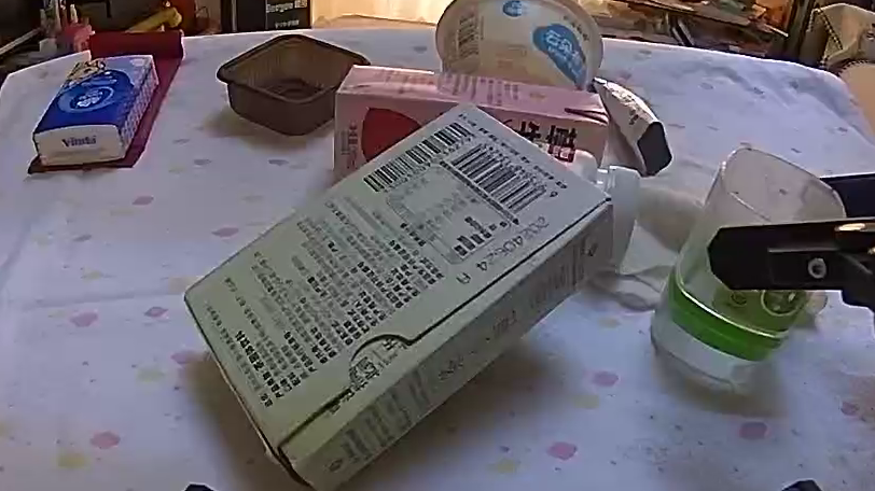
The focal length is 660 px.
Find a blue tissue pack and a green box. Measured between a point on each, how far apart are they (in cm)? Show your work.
Blue tissue pack: pixel (95, 110), depth ≈ 28.9 cm
Green box: pixel (390, 292), depth ≈ 17.9 cm
Offset across the image ≈ 20.4 cm
Depth offset = 28.9 - 17.9 = 11.0 cm
Total distance = √(offset across the image² + depth offset²) = √(20.4² + 11.0²) = 23.2 cm
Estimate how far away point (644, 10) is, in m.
2.369
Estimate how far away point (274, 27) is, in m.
2.316
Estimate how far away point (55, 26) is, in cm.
141.3
